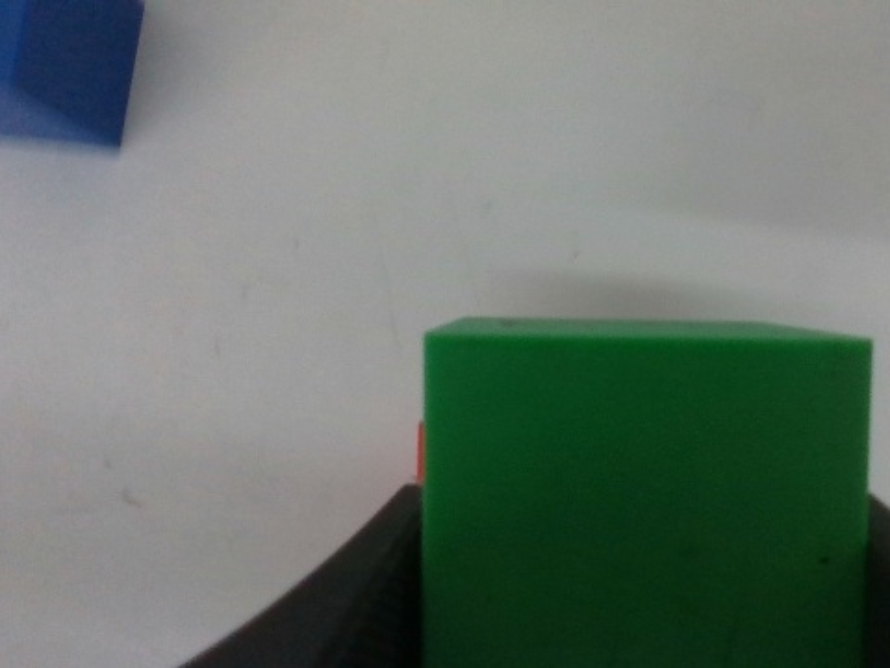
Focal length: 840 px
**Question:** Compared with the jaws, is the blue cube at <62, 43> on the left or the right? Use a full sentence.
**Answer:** Compared with the jaws, the blue cube at <62, 43> is off to the left.

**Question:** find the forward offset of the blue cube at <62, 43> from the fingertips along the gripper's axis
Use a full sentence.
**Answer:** To be level with the blue cube at <62, 43>, the gripper must still advance 5.1 inches.

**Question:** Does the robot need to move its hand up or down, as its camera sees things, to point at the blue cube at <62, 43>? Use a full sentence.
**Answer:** For the fingers to point right at the blue cube at <62, 43>, the wrist-cam view says move up.

